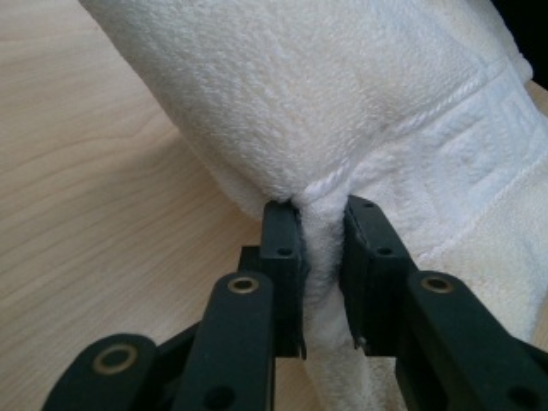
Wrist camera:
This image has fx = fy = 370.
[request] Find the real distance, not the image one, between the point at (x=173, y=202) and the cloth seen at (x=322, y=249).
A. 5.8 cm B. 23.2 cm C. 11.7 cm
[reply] C. 11.7 cm
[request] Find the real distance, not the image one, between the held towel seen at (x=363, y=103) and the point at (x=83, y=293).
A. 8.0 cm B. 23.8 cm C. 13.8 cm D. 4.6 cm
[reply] C. 13.8 cm
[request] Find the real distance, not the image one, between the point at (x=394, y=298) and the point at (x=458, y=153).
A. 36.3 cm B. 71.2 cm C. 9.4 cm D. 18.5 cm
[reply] C. 9.4 cm
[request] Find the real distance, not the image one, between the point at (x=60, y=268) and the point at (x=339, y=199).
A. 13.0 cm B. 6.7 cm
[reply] A. 13.0 cm
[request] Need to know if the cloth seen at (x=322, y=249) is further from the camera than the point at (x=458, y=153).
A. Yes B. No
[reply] B. No
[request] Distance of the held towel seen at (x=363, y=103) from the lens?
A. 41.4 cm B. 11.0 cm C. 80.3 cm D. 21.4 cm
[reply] B. 11.0 cm
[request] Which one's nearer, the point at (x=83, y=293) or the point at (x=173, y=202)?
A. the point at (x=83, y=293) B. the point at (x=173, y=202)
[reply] A. the point at (x=83, y=293)
